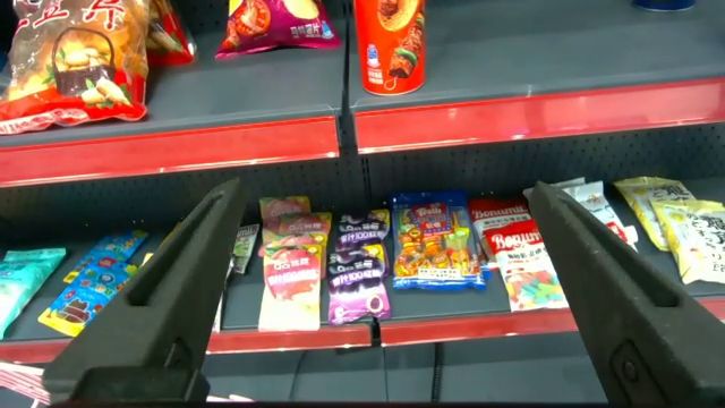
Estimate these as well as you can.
**Question:** Of the surface at x=150, y=365 and the surface at x=278, y=214, is the latter farther from the camera? Reply YES or NO.
**Answer:** YES

**Question:** Which is the closer of the two, the surface at x=680, y=139 or the surface at x=518, y=137?
**Answer:** the surface at x=518, y=137

**Question:** Is the surface at x=131, y=36 nearer the camera than the surface at x=706, y=283 is? Reply YES or NO.
**Answer:** YES

